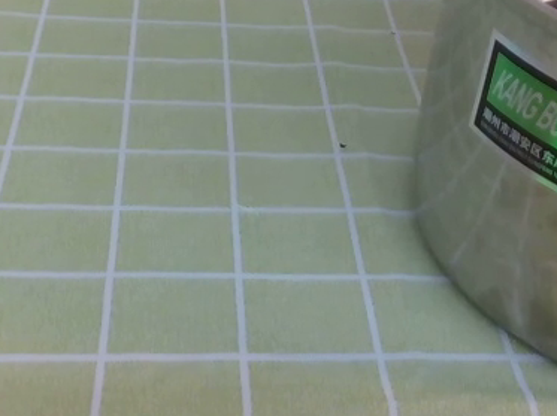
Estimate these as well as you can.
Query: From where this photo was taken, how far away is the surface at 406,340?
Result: Around 0.350 m
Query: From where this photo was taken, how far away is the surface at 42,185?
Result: Around 0.409 m
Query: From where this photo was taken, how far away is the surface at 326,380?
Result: Around 0.330 m
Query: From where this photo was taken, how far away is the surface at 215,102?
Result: Around 0.480 m
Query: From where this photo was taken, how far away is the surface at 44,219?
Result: Around 0.390 m
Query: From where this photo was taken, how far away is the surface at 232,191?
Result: Around 0.417 m
